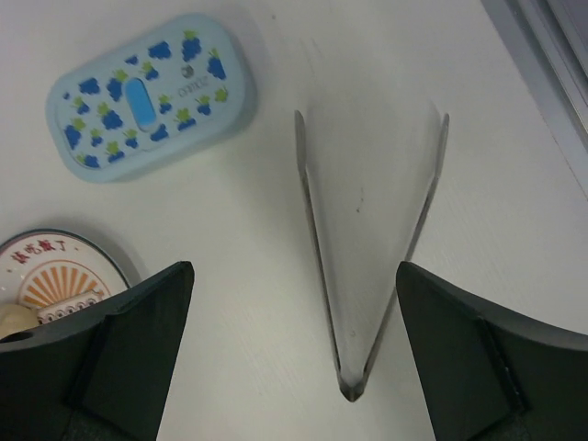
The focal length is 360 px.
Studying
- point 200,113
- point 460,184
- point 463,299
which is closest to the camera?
point 463,299

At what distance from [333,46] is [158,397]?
0.31m

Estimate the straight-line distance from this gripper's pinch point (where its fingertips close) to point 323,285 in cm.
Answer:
20.6

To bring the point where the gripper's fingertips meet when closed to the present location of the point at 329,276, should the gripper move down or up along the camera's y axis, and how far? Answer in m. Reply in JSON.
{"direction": "down", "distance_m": 0.031}

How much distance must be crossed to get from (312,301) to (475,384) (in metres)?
0.27

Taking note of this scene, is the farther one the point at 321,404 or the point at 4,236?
the point at 4,236

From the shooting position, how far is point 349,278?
346 mm

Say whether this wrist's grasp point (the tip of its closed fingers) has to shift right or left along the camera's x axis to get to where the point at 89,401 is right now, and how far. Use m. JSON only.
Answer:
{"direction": "left", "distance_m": 0.043}

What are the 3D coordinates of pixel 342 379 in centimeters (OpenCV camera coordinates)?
(4.4, 15.5, 35.7)

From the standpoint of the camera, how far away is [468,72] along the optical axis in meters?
0.31

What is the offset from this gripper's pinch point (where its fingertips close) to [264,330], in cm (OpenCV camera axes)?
(-3.2, 8.8, 21.6)

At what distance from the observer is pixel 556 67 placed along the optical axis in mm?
304

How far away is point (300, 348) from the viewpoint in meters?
0.36

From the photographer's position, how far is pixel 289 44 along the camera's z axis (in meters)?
0.33

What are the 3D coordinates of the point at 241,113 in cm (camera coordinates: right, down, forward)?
(-4.7, -9.3, 30.0)

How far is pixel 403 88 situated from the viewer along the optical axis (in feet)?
1.05

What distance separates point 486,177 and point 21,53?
0.48 m

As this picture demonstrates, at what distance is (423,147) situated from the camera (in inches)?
12.76

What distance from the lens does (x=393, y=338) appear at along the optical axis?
0.35m

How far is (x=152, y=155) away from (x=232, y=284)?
0.14 metres

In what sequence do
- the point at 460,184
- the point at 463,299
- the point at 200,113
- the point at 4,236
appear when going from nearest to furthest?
the point at 463,299, the point at 200,113, the point at 460,184, the point at 4,236

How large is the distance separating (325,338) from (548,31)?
0.34 m

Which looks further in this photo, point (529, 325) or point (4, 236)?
point (4, 236)

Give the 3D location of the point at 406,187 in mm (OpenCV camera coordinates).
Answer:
(100, -34, 330)

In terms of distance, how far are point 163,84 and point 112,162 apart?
3.20 inches

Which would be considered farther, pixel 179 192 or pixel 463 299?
pixel 179 192

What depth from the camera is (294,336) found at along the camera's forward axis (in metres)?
0.36
